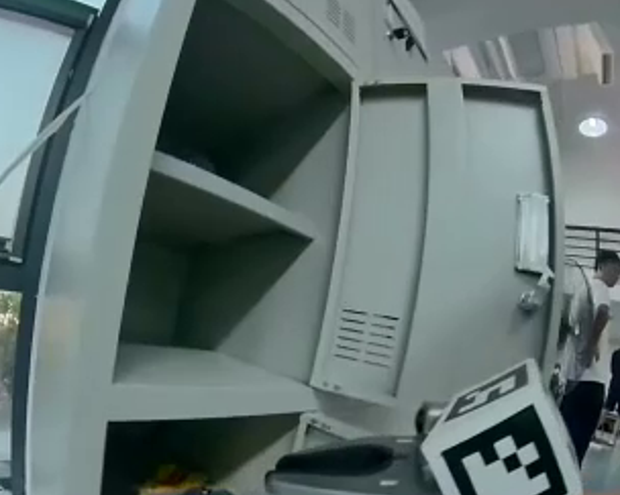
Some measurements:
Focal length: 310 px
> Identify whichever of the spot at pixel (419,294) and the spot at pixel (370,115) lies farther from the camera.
spot at pixel (370,115)
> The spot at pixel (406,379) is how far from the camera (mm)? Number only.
328
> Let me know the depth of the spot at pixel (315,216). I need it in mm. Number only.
457
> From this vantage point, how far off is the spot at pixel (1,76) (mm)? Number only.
588
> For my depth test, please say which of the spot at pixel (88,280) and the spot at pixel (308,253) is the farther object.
spot at pixel (308,253)
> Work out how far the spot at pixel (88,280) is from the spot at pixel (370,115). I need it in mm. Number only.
412
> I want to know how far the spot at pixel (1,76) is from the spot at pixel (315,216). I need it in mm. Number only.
975
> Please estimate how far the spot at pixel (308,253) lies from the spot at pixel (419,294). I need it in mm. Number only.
157
